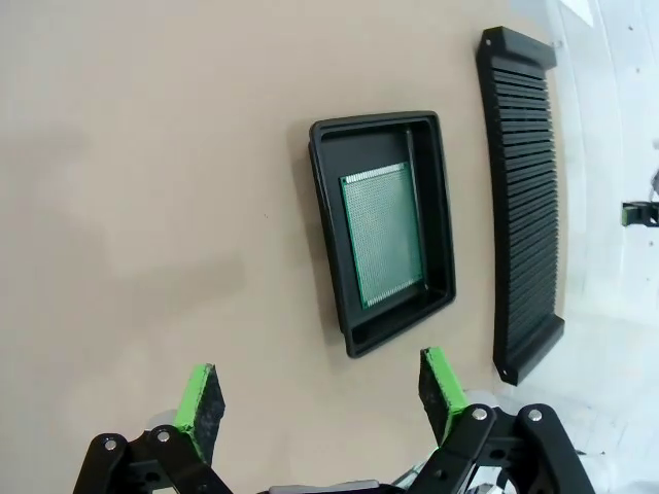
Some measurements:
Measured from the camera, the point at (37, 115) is 0.16 metres away.
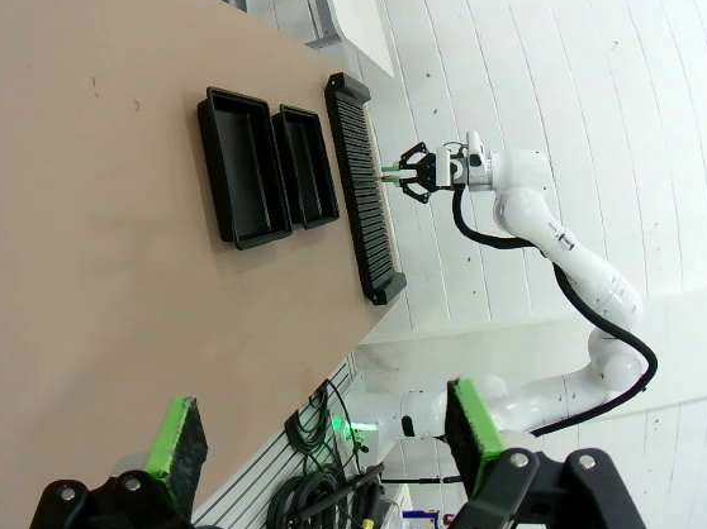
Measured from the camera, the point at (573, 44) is 1.67 metres away.
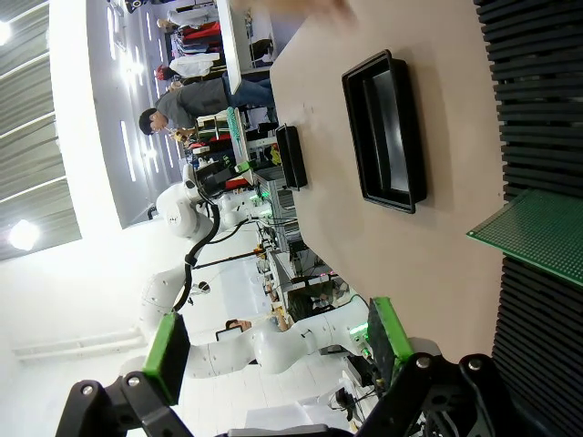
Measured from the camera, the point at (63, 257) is 3.77 metres away.
